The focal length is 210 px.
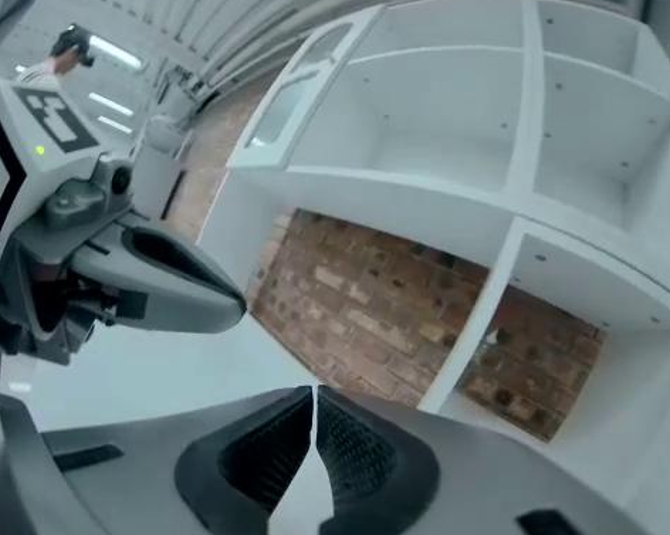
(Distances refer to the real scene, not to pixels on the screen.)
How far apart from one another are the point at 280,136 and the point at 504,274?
0.490 metres

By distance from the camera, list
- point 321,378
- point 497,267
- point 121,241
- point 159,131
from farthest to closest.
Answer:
point 159,131
point 321,378
point 497,267
point 121,241

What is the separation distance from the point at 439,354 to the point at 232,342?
564 millimetres

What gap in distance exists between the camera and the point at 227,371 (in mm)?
452

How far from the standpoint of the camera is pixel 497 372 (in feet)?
1.274

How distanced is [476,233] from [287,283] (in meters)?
0.633

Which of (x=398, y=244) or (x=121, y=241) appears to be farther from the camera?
(x=398, y=244)

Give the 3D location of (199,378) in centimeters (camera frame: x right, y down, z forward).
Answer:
(-30.7, 25.2, 39.7)

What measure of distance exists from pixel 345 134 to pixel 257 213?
39.4cm

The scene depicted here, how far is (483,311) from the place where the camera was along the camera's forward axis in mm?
194

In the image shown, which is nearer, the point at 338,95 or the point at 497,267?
the point at 497,267

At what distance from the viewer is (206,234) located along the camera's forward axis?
1.974 ft

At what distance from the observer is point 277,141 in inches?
17.33

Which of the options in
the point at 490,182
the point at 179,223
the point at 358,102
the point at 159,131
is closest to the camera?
the point at 490,182

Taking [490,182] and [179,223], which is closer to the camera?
[490,182]

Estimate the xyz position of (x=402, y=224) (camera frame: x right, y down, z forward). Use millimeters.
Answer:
(138, -87, 428)

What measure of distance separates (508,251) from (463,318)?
0.323m

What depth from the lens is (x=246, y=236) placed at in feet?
2.343

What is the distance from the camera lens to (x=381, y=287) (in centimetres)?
58.7

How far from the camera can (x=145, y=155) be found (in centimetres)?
162.5

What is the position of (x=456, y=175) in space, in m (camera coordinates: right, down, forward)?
(0.297, -0.226, 0.472)

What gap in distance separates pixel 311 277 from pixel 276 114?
20.18 inches

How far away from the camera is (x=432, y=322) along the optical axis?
49.6 cm
